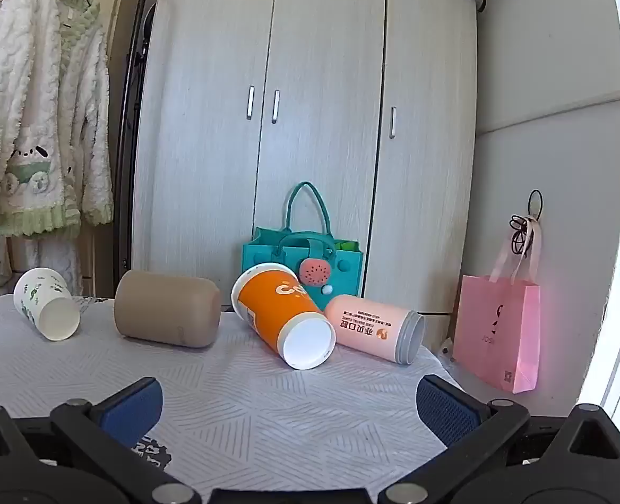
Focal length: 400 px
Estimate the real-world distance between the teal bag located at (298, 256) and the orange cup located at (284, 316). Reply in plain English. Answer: The direct distance between the teal bag located at (298, 256) and the orange cup located at (284, 316) works out to 573 millimeters.
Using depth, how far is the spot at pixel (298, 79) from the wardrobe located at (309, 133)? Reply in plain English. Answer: Measured point to point, the spot at pixel (298, 79) and the wardrobe located at (309, 133) are 168 millimeters apart.
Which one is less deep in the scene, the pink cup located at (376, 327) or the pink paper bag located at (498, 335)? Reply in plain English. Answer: Between the pink cup located at (376, 327) and the pink paper bag located at (498, 335), the one closer to the camera is the pink cup.
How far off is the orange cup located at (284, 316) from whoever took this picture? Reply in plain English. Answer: The orange cup located at (284, 316) sits 392 millimeters from the camera.
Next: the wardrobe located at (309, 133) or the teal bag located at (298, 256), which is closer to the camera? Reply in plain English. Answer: The nearer to the camera, of the wardrobe located at (309, 133) and the teal bag located at (298, 256), is the teal bag.
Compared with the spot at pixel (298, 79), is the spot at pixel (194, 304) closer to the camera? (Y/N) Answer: Y.
